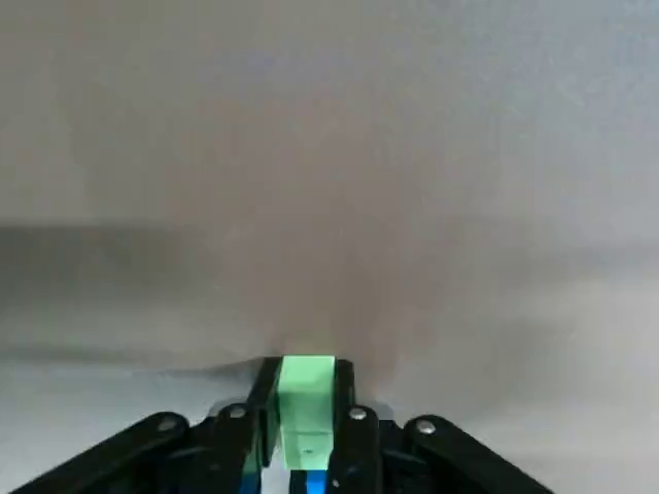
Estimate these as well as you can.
**Question:** For this image, determine the depth of the green cube seen at [308, 408]. [m]
**Answer:** 0.139 metres

**Question:** The green cube seen at [308, 408] from the point at [14, 322], distance? [m]
**Answer:** 0.113 metres

**Question:** Please determine how far apart the point at [442, 102] and the point at [102, 237] are. [m]
**Answer:** 0.117 metres

**Question:** Identify the one closer to the camera: the point at [102, 237] or the point at [522, 404].
**Answer:** The point at [102, 237]

